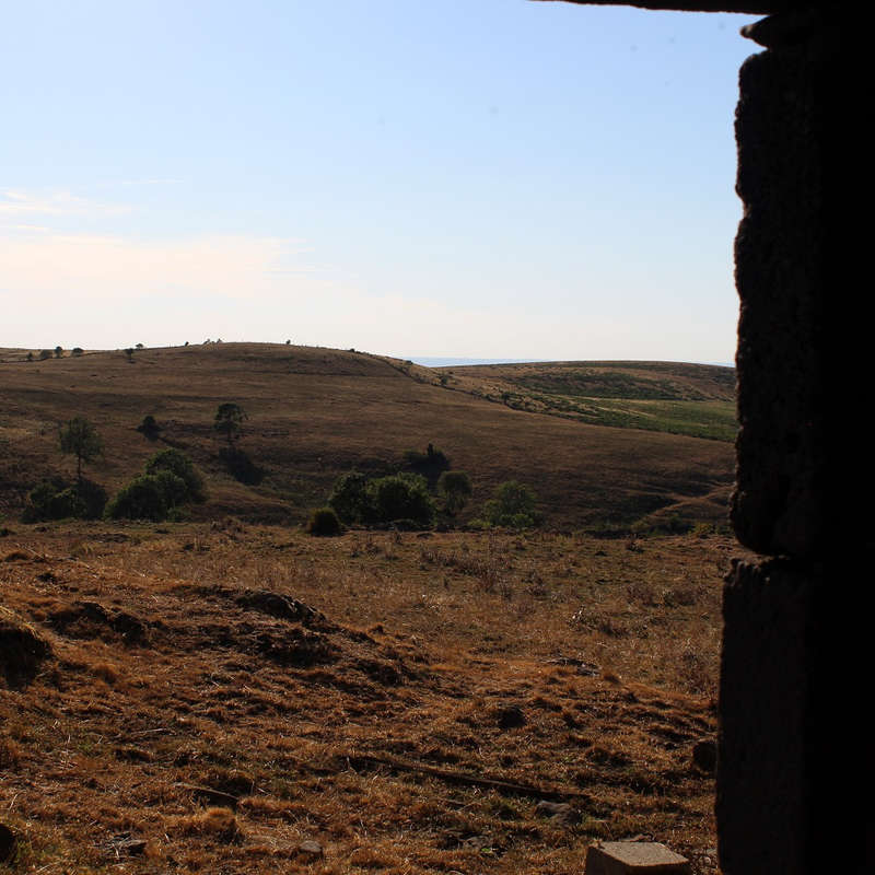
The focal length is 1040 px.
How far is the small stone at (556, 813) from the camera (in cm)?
681.6
